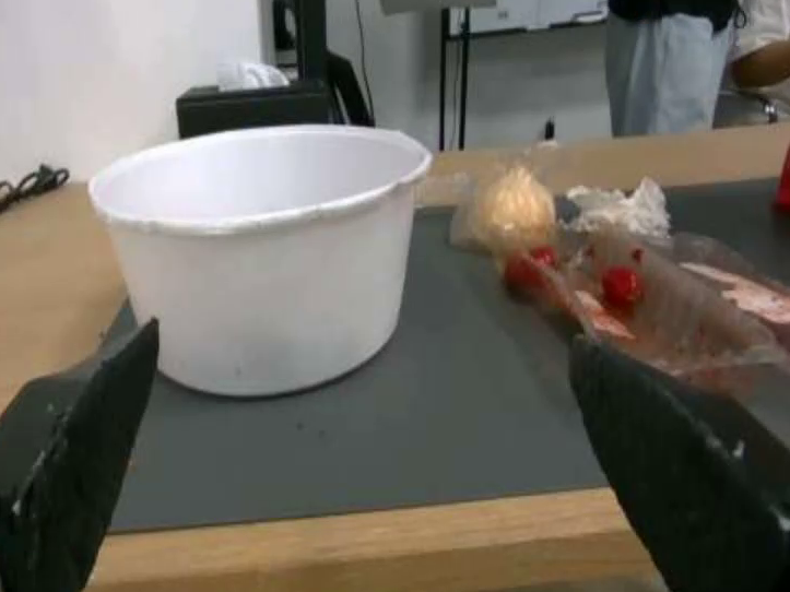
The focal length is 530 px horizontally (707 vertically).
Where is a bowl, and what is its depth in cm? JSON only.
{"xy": [268, 252], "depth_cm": 28.5}
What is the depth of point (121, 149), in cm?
81.7
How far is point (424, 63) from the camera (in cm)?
267.0
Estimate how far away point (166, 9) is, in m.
0.761
